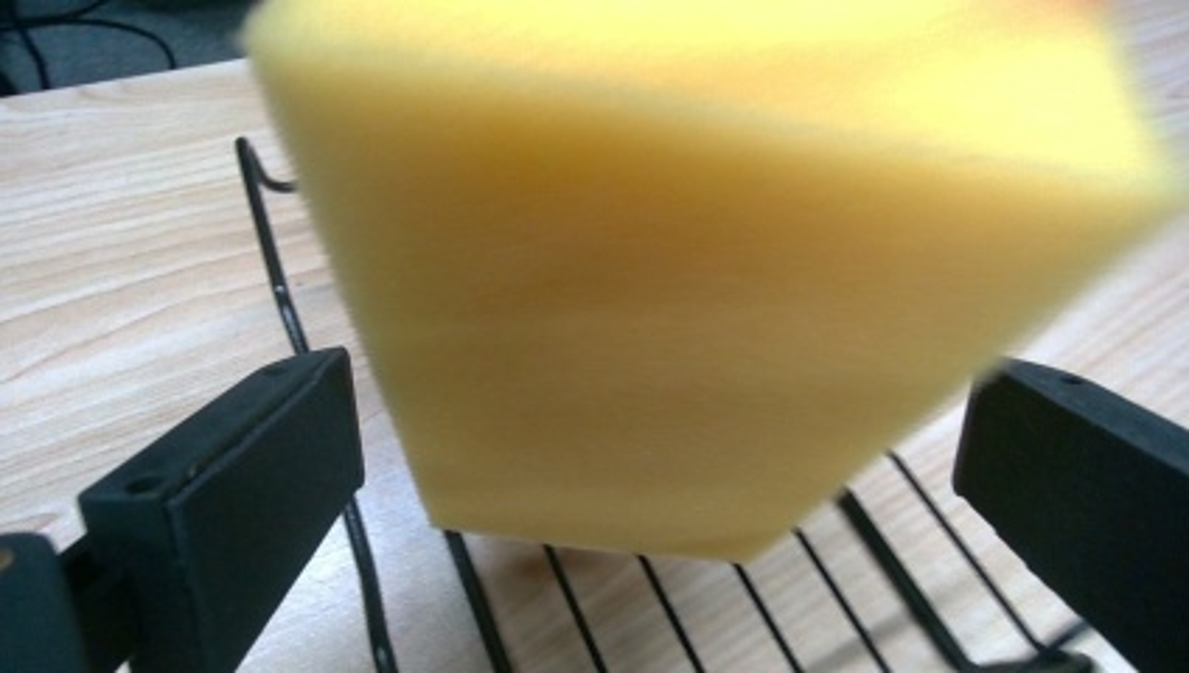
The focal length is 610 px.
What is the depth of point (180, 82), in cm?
24.3
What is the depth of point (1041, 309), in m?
0.06
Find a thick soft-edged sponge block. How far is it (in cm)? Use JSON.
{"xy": [702, 264], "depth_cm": 5.4}
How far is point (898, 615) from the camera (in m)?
0.16
